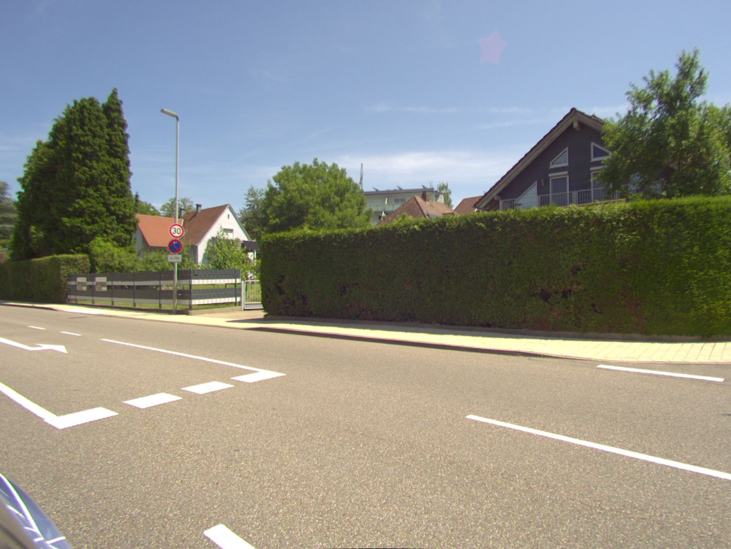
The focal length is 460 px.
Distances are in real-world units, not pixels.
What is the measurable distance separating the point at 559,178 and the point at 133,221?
28.5 m

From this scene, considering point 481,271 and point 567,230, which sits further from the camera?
point 481,271

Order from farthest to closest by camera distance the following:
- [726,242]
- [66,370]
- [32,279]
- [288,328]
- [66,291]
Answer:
[32,279] > [66,291] > [288,328] > [726,242] > [66,370]

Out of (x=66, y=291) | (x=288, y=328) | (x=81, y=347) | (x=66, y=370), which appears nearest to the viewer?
(x=66, y=370)

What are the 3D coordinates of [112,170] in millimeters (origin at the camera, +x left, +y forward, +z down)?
(17474, 32170, -6990)

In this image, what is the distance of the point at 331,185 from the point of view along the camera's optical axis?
57.6m

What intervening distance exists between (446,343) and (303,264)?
6147mm

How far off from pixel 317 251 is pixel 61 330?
8670 millimetres

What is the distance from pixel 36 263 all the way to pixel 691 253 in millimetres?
34920

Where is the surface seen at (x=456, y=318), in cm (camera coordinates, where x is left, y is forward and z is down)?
(-218, 1074, 101)

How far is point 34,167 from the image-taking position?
33.2 meters

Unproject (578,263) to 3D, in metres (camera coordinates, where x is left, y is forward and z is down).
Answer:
(-4.43, 9.34, -0.21)

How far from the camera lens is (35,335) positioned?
13370mm

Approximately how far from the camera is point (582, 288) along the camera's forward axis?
9371mm

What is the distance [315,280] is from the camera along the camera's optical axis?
13658 millimetres

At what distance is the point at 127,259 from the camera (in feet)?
97.8

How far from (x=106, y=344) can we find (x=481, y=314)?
8.77 metres

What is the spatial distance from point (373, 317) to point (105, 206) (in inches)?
1059

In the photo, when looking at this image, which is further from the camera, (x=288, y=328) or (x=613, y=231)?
(x=288, y=328)

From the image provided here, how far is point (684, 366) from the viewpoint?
7075 millimetres

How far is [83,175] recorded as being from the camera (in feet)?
102

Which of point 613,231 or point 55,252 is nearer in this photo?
point 613,231

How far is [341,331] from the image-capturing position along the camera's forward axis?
37.8ft
